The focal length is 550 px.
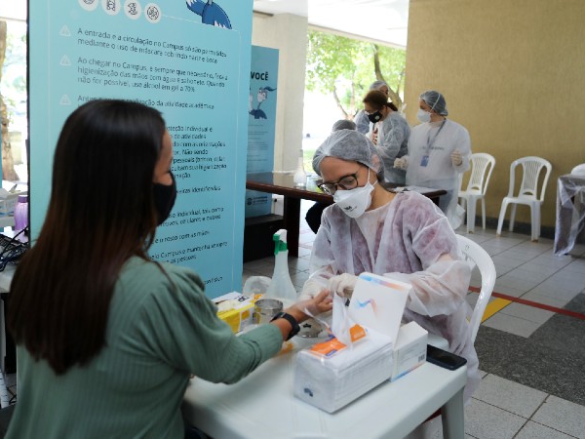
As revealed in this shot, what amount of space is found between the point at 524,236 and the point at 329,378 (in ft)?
18.6

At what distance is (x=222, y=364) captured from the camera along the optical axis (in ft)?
3.15

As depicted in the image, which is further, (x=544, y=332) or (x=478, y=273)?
(x=478, y=273)

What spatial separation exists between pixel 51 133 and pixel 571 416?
2345 mm

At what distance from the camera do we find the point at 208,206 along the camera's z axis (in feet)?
7.02

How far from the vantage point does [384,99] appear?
15.2 feet

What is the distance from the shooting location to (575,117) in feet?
18.9

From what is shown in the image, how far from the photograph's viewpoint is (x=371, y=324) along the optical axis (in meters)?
1.17

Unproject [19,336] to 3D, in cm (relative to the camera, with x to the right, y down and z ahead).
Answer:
(-48, 20, 96)

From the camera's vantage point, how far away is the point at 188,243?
82.5 inches

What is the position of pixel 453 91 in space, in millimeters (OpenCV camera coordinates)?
(1969, -1565, 6656)

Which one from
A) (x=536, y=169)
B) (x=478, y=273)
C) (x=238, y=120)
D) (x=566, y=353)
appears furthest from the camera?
(x=536, y=169)

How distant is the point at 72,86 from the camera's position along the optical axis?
1672mm

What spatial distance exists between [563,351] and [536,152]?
362 centimetres

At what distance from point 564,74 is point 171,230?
5274 mm

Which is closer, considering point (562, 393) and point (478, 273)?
point (562, 393)

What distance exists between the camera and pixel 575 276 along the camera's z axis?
455 cm

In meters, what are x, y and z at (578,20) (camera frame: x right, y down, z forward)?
(2.97, -2.06, 5.66)

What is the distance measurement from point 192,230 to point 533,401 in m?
1.72

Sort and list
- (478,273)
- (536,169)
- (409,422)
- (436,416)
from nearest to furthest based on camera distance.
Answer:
(409,422)
(436,416)
(478,273)
(536,169)

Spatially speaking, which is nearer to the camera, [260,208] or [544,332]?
[544,332]

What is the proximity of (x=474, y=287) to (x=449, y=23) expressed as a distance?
378 cm

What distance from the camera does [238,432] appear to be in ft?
3.11
